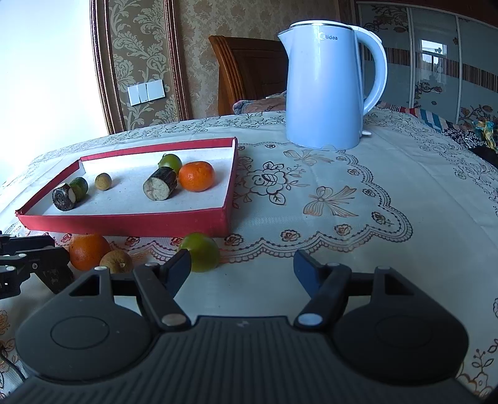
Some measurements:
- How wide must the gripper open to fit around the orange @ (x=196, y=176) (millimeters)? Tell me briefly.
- About 45 mm, judging by the image.
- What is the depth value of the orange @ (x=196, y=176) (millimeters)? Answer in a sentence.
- The camera is 269 mm from the orange @ (x=196, y=176).
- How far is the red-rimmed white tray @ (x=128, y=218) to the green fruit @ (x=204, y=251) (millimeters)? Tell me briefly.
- 88 mm or so.
